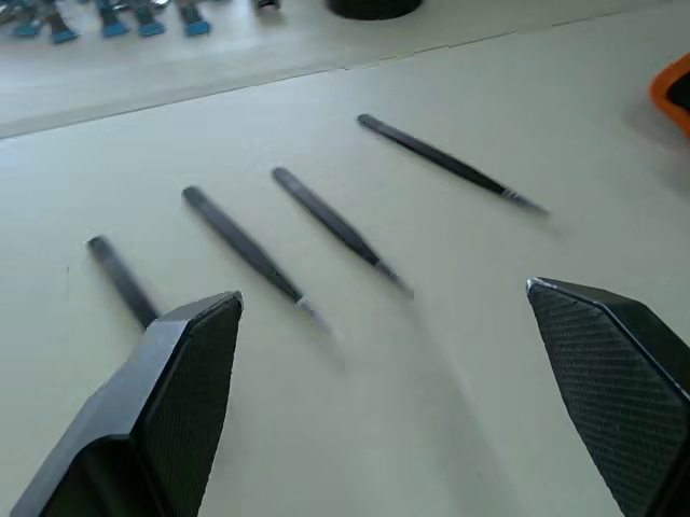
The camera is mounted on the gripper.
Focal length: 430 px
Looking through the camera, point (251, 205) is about 21.1 centimetres away.
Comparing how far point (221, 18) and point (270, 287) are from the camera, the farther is point (221, 18).
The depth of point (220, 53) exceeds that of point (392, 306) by 15.0 centimetres.
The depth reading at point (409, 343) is 15.9 centimetres.
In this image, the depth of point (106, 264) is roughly 18.7 centimetres.
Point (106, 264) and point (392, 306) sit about 12.7 centimetres from each other.
